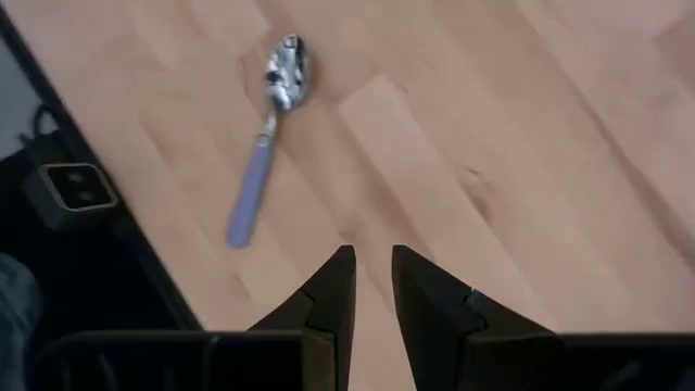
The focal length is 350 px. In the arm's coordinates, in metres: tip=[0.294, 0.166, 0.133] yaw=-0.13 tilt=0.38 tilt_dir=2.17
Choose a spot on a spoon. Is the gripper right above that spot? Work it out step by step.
Spoon: at (266, 137)
Where the gripper would land: (412, 208)
Offset right in the picture ≈ -0.111 m
Offset up in the picture ≈ 0.051 m
Picture right, in the arm's axes = (cos(yaw), sin(yaw)) = (cos(-0.13), sin(-0.13)) = (0.992, -0.130)
Picture up, in the arm's axes = (-sin(yaw), cos(yaw)) = (0.130, 0.992)
Move = offset right × picture right + offset up × picture up = -0.111 × (0.992, -0.130) + 0.051 × (0.130, 0.992) = (-0.103, 0.065) m
Goal = tip + move = (0.294, 0.166) + (-0.103, 0.065) = (0.191, 0.231) m
Length of the move = √((-0.103)² + 0.065²) = 0.122 m
Lined up (within 0.02 m)? 0.122 ≥ 0.02, so no
